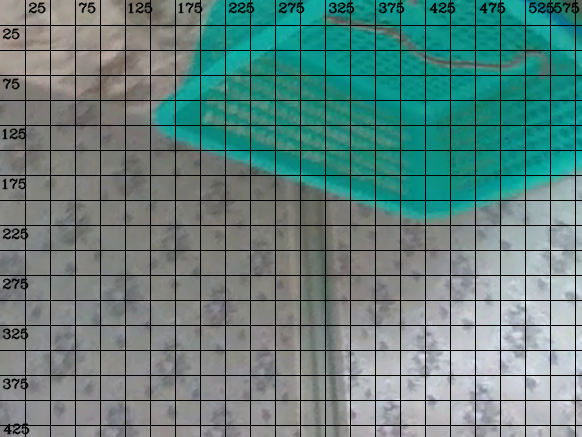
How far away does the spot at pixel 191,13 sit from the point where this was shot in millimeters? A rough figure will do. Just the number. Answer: 564
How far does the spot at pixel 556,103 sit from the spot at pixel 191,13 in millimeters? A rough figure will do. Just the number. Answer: 333
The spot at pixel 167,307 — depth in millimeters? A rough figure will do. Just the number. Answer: 765
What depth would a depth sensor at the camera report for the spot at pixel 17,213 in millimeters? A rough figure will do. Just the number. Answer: 690
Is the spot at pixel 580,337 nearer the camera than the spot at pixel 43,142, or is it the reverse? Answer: spot at pixel 580,337
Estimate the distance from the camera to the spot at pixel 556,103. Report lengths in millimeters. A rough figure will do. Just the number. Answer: 639
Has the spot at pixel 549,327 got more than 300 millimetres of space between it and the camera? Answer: yes
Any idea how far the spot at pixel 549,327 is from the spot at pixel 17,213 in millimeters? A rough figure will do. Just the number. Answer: 504
